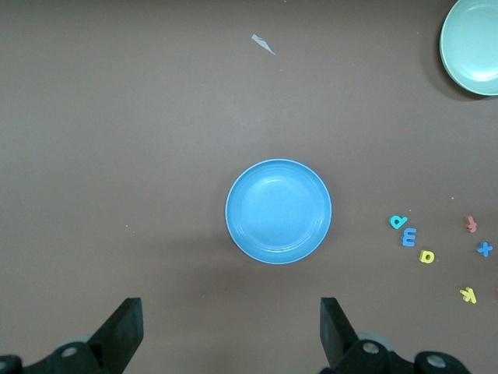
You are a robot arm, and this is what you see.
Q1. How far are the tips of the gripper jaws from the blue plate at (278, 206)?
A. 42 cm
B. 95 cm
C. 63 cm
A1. A. 42 cm

